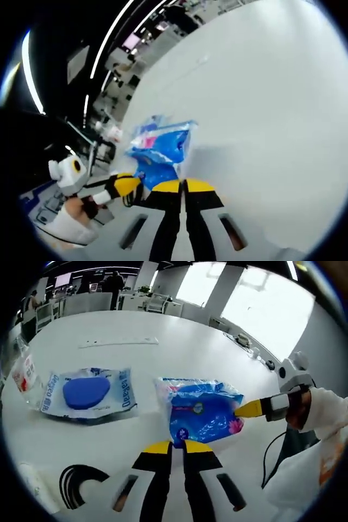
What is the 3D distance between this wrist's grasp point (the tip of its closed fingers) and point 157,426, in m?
0.077

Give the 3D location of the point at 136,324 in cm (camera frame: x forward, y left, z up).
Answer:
(48.0, 20.2, 32.4)

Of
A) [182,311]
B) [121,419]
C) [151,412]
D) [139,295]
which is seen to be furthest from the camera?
[139,295]

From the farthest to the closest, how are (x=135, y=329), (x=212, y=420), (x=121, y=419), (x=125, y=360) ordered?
(x=135, y=329), (x=125, y=360), (x=121, y=419), (x=212, y=420)

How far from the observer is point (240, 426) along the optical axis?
16.8cm

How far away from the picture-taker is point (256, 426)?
11.11 inches

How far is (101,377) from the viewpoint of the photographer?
0.655 ft

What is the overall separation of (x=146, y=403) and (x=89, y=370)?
0.157 m

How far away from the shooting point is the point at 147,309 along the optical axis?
2.437 m

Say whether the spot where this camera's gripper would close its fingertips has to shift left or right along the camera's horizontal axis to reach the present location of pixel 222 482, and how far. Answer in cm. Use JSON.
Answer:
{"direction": "right", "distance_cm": 2.9}

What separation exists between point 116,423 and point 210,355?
1.519 ft

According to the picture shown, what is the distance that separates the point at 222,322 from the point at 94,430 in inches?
110.44

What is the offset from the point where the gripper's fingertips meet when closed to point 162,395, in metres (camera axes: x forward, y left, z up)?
(0.011, 0.015, 0.045)

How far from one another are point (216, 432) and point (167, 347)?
349 millimetres

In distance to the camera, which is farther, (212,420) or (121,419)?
(121,419)

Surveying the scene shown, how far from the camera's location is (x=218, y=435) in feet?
0.478

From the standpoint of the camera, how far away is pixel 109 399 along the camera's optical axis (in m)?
0.177

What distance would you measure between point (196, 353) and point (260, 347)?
6.605ft

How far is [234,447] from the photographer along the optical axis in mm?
210

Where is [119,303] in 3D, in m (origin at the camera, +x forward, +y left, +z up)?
(1.953, 1.410, 2.120)

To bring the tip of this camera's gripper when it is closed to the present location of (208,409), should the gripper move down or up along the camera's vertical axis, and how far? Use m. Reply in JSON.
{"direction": "up", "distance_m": 0.024}

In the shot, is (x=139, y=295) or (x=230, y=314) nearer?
(x=230, y=314)

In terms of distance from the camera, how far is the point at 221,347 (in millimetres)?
664

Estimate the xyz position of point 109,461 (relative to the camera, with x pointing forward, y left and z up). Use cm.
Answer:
(12.3, 9.9, -10.4)

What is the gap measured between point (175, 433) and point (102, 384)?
17.1 cm

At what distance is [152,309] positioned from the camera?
2495 mm
